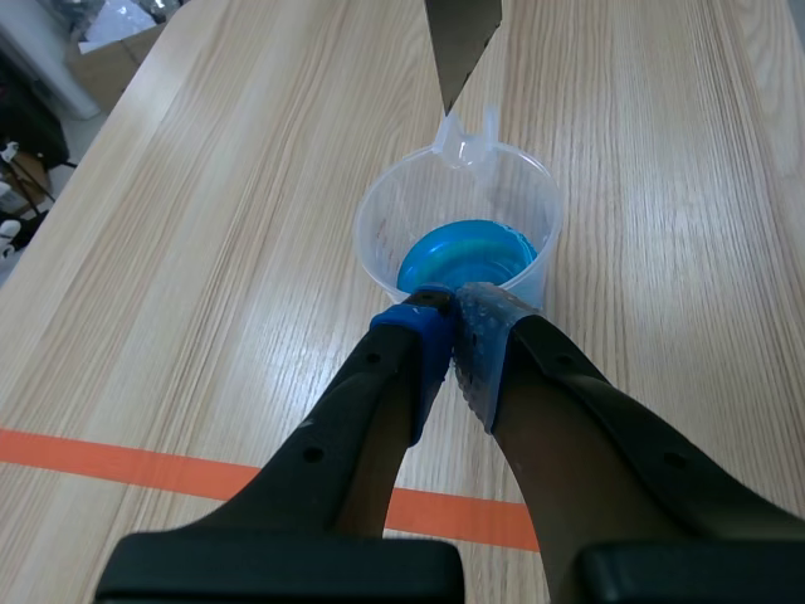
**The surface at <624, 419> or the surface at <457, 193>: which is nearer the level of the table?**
The surface at <457, 193> is lower.

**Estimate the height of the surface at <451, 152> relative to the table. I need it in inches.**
It's 3.2 inches up.

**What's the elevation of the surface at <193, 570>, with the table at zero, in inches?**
It's 8.3 inches up.

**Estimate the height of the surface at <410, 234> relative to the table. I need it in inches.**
Its height is 1.8 inches.

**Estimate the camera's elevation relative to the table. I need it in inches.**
The camera is at 10.1 inches.

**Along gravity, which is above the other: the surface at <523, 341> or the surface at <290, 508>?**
The surface at <290, 508> is higher.

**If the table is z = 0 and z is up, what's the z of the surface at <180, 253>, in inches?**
Its height is 0.0 inches.

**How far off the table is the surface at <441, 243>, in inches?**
It's 1.2 inches up.

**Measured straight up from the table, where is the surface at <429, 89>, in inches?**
Its height is 0.0 inches.

